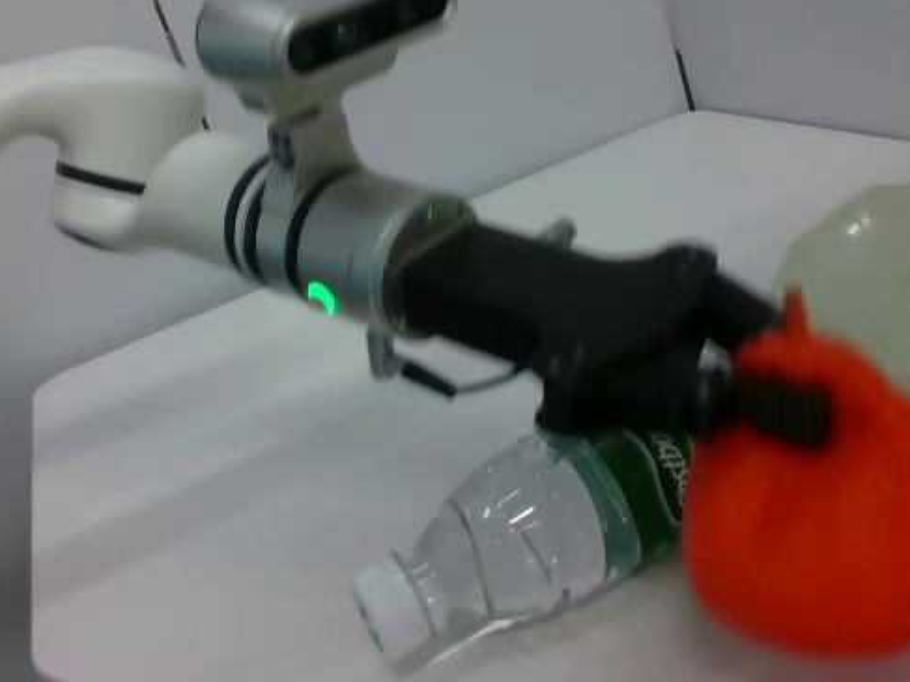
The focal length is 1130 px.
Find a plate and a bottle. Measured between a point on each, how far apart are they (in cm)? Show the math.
Plate: pixel (907, 251), depth ≈ 52.6 cm
Bottle: pixel (535, 531), depth ≈ 39.7 cm
Difference across the image ≈ 20.8 cm
Depth difference = 52.6 − 39.7 = 12.9 cm
Straight-line distance = √(difference across the image² + depth difference²) = √(20.8² + 12.9²) = 24.5 cm
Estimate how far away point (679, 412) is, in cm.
32.9
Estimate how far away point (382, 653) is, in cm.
39.0
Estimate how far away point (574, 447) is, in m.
0.410
